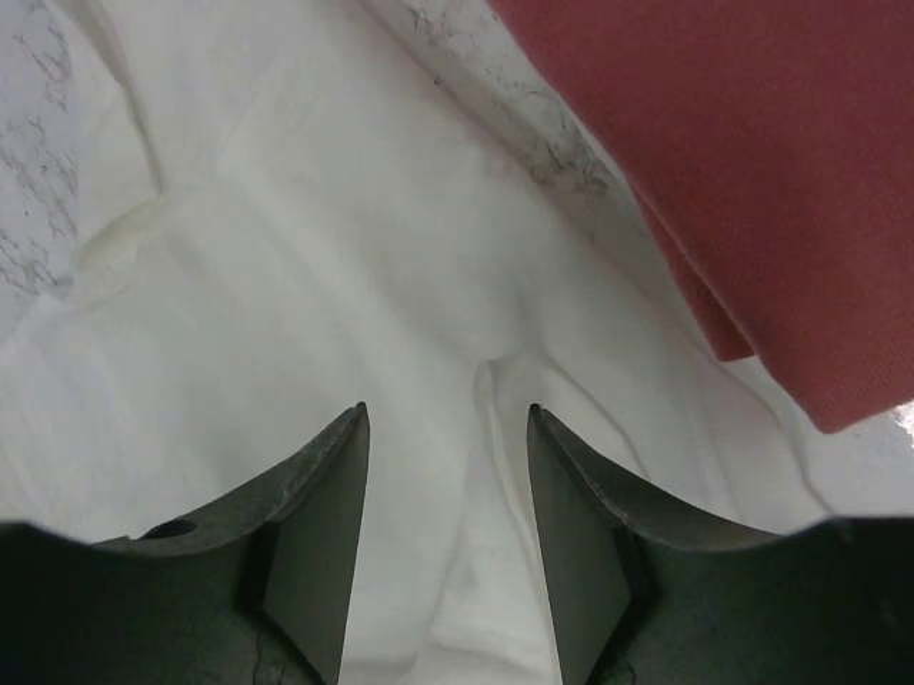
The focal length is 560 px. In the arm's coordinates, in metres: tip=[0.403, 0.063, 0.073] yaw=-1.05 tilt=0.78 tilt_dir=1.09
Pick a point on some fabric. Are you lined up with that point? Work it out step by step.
Fabric: at (753, 120)
Spot straight below the gripper: (527, 367)
Offset right in the image: about 0.067 m
Offset up in the image: about 0.068 m
Image right, in the arm's axes = (cos(yaw), sin(yaw)) = (cos(-1.05), sin(-1.05)) = (0.498, -0.867)
Image up, in the arm's axes = (-sin(yaw), cos(yaw)) = (0.867, 0.498)
Move = offset right * image right + offset up * image up = 0.067 * (0.498, -0.867) + 0.068 * (0.867, 0.498) = (0.092, -0.024) m
New position = tip + move = (0.403, 0.063) + (0.092, -0.024) = (0.495, 0.039) m
Distance to move = sqrt(0.092^2 + (-0.024)^2) = 0.095 m
Lined up (within 0.02 m)? 0.095 >= 0.02, so no
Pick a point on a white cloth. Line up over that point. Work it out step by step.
White cloth: at (340, 249)
Spot straight below the gripper: (527, 367)
Offset right in the image: about -0.081 m
Offset up in the image: about 0.040 m
Image right, in the arm's axes = (cos(yaw), sin(yaw)) = (cos(-1.05), sin(-1.05)) = (0.498, -0.867)
Image up, in the arm's axes = (-sin(yaw), cos(yaw)) = (0.867, 0.498)
Move = offset right * image right + offset up * image up = -0.081 * (0.498, -0.867) + 0.040 * (0.867, 0.498) = (-0.006, 0.090) m
New position = tip + move = (0.403, 0.063) + (-0.006, 0.090) = (0.397, 0.153) m
Distance to move = sqrt((-0.006)^2 + 0.090^2) = 0.090 m
Lined up already (within 0.02 m)? 0.090 >= 0.02, so no
